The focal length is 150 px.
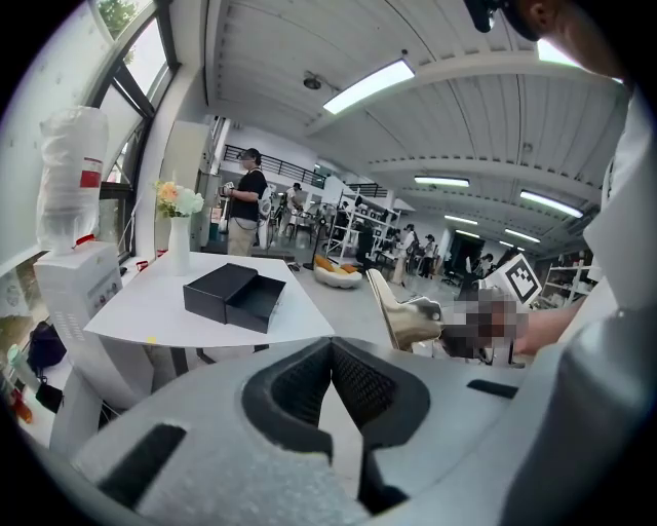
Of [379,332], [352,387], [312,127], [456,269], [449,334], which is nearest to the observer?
[352,387]

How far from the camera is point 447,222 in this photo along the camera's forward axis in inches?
182.33

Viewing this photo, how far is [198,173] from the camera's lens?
1251mm

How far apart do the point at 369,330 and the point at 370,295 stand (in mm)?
1078

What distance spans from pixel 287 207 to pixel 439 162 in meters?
4.038

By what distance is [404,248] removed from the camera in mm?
3539

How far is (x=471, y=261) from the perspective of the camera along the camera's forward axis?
448.2 centimetres

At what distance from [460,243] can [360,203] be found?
169.65 inches

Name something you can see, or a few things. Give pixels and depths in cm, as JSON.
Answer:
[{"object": "black box", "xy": [235, 294], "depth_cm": 40.5}]

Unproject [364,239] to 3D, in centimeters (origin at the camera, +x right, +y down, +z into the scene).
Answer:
(96.4, -56.5, 400.7)

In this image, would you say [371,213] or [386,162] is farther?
[371,213]

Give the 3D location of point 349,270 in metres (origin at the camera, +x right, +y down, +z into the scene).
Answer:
(0.416, 0.188, 3.026)

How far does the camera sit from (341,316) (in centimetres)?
192.4

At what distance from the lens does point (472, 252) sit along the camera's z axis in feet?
14.743

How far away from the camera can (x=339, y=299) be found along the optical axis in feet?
7.720

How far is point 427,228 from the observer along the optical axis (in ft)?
16.127

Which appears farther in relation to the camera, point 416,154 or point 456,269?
point 456,269

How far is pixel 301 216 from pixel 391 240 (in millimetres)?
2984
